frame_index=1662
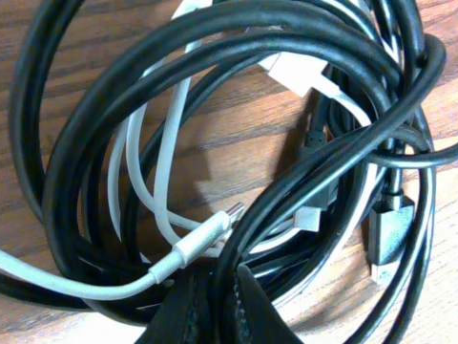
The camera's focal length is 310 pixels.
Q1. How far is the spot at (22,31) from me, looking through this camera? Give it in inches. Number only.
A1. 3

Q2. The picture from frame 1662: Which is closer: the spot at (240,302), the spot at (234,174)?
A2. spot at (240,302)

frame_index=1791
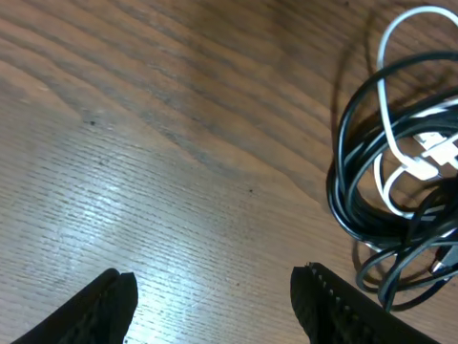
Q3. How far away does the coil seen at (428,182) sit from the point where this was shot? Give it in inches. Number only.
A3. 8

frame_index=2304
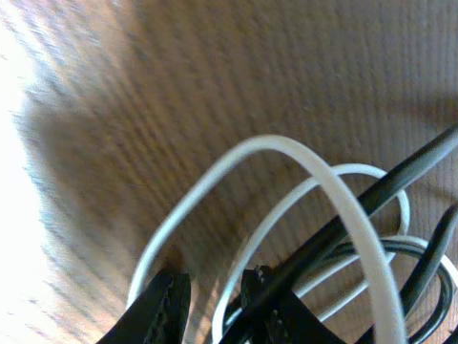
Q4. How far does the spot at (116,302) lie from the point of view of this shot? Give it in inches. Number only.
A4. 4

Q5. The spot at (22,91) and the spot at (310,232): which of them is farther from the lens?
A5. spot at (310,232)

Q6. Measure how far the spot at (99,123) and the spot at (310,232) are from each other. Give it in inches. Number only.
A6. 3

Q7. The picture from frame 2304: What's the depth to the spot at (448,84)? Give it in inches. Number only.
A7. 4

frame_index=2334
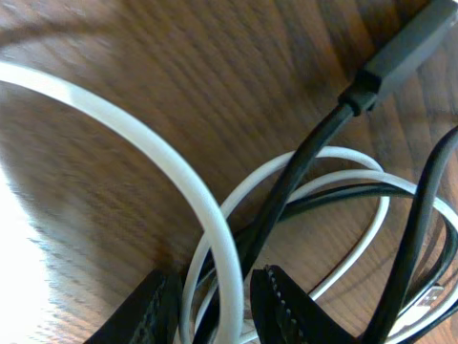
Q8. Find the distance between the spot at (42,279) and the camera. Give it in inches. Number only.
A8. 3

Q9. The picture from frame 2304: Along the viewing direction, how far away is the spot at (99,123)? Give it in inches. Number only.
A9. 3

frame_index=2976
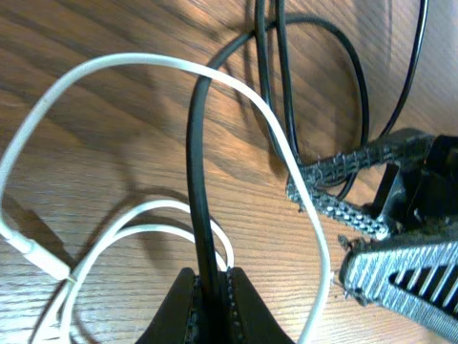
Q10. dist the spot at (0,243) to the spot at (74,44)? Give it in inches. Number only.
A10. 3

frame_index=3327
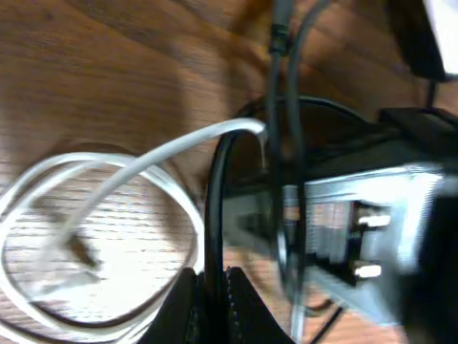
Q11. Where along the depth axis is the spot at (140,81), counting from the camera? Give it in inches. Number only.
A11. 4

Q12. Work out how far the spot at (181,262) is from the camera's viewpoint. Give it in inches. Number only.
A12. 6

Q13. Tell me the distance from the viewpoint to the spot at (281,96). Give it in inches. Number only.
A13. 5

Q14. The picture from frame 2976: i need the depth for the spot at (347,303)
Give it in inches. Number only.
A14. 11

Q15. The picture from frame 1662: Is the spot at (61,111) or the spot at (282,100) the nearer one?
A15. spot at (61,111)

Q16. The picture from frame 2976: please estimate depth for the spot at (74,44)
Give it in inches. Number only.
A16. 4

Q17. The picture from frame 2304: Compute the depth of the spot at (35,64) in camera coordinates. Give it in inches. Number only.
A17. 2

